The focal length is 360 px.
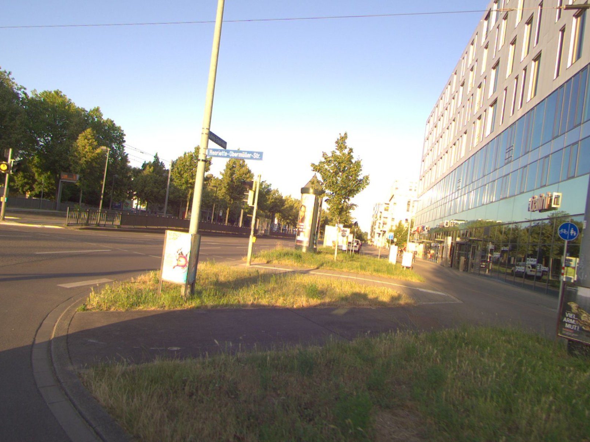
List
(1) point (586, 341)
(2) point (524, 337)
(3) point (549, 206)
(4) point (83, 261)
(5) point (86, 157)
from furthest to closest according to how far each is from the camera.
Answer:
1. (5) point (86, 157)
2. (3) point (549, 206)
3. (4) point (83, 261)
4. (2) point (524, 337)
5. (1) point (586, 341)

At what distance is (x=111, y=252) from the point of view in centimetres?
1089

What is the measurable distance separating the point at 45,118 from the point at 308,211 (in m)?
42.3

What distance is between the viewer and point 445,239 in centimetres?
3984

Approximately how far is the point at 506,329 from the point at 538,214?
1640cm

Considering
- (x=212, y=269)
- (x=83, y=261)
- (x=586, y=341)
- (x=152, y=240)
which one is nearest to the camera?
(x=586, y=341)

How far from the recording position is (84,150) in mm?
33575

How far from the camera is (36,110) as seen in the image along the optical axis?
1848 inches

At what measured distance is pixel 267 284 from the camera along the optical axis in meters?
8.69

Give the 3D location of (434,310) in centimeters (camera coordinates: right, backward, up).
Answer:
(342, -905, -212)

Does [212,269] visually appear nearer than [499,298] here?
Yes

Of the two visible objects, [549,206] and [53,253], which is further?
[549,206]

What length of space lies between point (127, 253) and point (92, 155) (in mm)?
27911

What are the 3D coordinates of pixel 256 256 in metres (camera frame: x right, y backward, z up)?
(-1.86, -17.09, -1.60)

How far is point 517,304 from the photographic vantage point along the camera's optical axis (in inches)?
493

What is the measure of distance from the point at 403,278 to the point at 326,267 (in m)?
3.45

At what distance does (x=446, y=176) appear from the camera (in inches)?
1876

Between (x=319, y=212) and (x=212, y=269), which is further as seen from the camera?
(x=319, y=212)

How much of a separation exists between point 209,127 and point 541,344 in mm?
7198

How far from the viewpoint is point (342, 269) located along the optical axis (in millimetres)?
15454

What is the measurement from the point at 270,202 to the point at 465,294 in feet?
160

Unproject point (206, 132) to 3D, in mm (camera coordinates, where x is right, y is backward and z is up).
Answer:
(-1645, -6707, 1570)

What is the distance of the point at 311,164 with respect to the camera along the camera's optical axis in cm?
2025
